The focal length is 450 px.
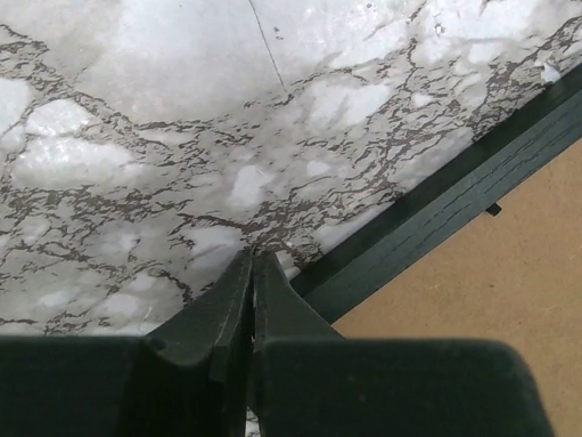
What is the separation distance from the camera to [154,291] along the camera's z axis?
15.0cm

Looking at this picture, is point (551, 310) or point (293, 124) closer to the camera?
point (293, 124)

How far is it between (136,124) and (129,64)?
0.058ft

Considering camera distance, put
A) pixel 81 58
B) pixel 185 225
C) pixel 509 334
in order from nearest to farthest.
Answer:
1. pixel 81 58
2. pixel 185 225
3. pixel 509 334

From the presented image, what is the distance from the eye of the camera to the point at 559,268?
0.17 metres

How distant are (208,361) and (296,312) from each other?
0.04 metres

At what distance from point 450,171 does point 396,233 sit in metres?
0.03

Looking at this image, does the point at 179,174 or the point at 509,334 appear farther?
the point at 509,334

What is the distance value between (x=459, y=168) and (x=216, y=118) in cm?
8.3

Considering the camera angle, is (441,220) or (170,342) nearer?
(170,342)

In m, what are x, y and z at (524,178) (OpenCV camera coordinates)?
(0.079, -0.014, 0.152)

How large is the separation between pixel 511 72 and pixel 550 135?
0.03m

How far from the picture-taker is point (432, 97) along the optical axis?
0.15m

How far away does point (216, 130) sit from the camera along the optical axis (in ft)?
0.46

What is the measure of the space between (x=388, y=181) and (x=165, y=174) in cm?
7.5

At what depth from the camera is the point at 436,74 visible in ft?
0.49

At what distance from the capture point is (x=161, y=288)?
0.494 ft

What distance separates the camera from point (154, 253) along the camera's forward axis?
0.481 ft

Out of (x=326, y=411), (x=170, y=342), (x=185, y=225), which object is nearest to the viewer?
(x=326, y=411)

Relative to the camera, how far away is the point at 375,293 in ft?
0.51

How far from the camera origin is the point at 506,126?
0.508 ft

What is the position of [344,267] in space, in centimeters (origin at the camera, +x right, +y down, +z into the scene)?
(1.7, 1.6, 14.8)

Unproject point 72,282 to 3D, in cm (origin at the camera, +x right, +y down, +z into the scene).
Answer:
(-7.2, 2.1, 14.4)
